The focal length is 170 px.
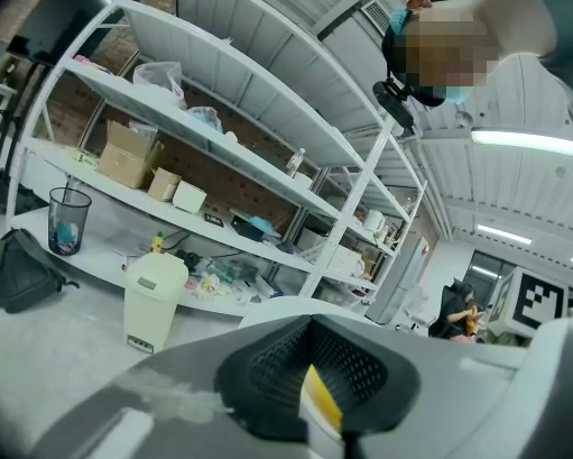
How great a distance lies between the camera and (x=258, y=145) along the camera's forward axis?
1.375m

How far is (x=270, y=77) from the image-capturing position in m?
0.693

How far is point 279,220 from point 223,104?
3.681 ft

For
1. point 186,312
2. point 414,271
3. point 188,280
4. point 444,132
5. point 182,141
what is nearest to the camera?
point 186,312

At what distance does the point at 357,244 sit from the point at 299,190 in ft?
4.693

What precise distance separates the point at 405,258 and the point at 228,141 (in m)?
2.534

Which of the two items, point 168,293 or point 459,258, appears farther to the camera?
point 459,258

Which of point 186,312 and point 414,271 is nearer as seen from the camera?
point 186,312

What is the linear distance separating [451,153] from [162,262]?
344.4 cm

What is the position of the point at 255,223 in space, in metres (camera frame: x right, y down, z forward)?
(-0.179, -0.032, 0.965)

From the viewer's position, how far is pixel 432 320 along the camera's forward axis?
5.844ft

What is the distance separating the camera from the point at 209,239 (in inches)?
51.82

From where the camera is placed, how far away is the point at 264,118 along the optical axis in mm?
1181

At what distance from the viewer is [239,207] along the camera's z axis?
1.452 m

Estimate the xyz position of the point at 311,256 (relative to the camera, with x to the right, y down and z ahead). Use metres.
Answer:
(0.188, 0.209, 1.282)

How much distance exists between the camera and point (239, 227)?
0.976 m

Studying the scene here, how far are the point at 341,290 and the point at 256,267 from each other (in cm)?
82.4

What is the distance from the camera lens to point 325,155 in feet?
4.217

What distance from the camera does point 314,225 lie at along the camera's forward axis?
1790 mm

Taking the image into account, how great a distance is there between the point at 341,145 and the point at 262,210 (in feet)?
2.874

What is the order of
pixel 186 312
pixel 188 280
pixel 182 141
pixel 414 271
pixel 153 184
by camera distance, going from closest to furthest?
pixel 153 184 → pixel 186 312 → pixel 188 280 → pixel 182 141 → pixel 414 271

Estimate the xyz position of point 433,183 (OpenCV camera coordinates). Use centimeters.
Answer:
(236.8, -76.3, 212.2)

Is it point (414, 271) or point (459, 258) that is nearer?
point (414, 271)
